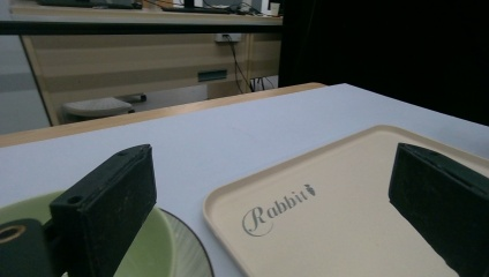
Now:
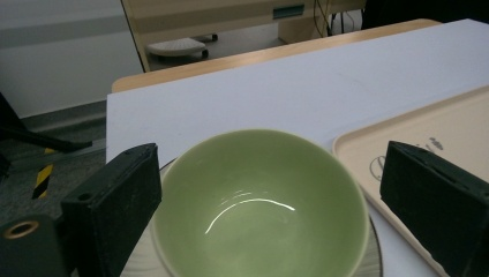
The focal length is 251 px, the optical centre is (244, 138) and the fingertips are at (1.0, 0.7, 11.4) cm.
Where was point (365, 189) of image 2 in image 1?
[229, 247]
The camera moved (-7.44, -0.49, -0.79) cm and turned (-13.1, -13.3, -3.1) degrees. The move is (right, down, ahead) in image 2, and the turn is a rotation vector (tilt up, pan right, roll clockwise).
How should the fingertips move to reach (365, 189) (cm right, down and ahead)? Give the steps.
Same point in image 1: (229, 247)
Lens distortion: small
Without the rotation = (229, 247) rotated by (13.1, 13.3, 3.1) degrees = (283, 185)
Parallax in x = 283 - 365 = -82 px
Pixels from centre = 283 - 244 = 39 px
Depth = (focal length * move right - pixels from centre * move ahead) / parallax = (251 * (-7.44) - 39 * (-0.79)) / (-82) = (-1867.44 - (-30.81)) / (-82) = -1836.63 / (-82) = 22.4 cm
Right of the camera = (x - centre x) * depth / focal length = (365 - 244) * 22.4 / 251 = 10.8 cm
Down from the camera = (y - centre y) * depth / focal length = (189 - 138) * 22.4 / 251 = 4.6 cm
From the fingertips = (right, down, depth) - fingertips = (10.8, 4.6, 22.4) - (1.0, 0.7, 11.4) = (9.8, 3.9, 11.0) cm
Would the fingertips close on that exact spot? no
